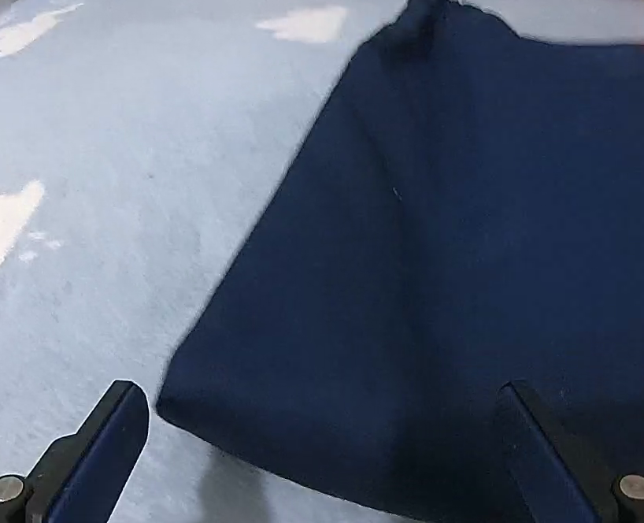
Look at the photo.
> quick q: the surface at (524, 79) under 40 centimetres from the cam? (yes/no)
yes
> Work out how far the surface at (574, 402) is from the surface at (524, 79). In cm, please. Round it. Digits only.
18
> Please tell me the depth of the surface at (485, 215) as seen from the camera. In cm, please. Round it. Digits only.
19
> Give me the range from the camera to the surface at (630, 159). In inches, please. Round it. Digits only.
8
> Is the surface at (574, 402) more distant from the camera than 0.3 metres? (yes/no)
no
